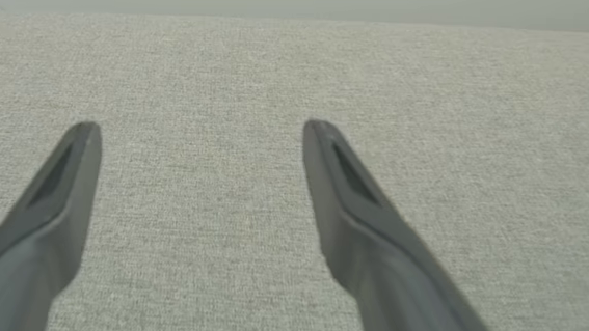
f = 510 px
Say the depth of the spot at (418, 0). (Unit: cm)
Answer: 67.9 centimetres
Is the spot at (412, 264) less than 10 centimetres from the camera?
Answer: Yes
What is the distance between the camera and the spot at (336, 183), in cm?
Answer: 9.3 centimetres
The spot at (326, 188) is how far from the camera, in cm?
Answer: 9.5 centimetres
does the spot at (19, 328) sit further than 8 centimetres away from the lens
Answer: No
